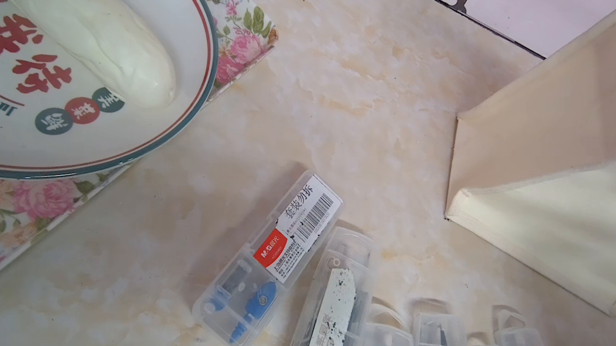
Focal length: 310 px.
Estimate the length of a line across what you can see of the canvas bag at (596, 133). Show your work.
True size ≈ 26.6 cm
Endpoints: (596, 24), (596, 306)
Apparent size = 306 - 24 = 282 px
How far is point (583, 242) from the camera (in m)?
0.275
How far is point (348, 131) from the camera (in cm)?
28.4
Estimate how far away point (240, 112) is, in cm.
24.9
